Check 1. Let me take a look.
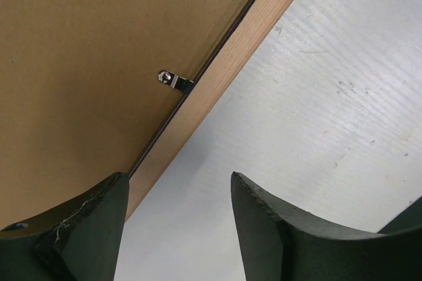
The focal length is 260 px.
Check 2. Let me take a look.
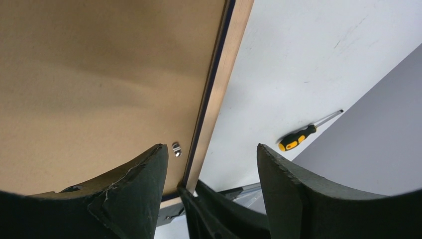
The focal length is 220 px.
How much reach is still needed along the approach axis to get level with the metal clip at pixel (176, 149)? 49mm
